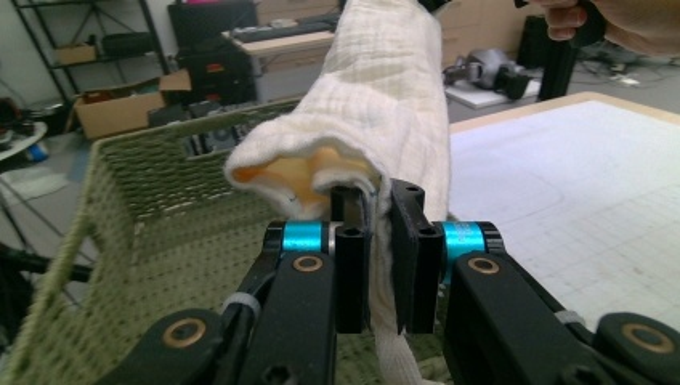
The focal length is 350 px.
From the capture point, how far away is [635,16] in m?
0.23

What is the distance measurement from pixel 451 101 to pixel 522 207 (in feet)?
7.32

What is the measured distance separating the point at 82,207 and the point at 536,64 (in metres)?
3.38

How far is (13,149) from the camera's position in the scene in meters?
2.02

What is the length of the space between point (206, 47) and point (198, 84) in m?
0.28

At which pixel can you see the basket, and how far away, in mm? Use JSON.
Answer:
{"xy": [137, 233], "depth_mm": 425}

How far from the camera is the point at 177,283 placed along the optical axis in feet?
1.16

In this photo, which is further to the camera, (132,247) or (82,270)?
(82,270)

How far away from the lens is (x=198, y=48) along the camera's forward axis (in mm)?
2571

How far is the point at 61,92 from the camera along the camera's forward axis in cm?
240.5

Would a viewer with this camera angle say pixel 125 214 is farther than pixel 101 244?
Yes

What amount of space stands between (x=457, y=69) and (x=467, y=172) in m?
2.40

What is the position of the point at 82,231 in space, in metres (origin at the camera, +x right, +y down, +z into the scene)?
(-0.202, 0.031, 0.271)

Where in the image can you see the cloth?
(385, 103)

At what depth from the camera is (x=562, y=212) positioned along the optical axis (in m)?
0.42

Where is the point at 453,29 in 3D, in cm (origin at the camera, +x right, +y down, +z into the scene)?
(92.4, -133.6, 283.9)

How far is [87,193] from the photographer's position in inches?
12.05

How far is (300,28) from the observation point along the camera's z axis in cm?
162.9
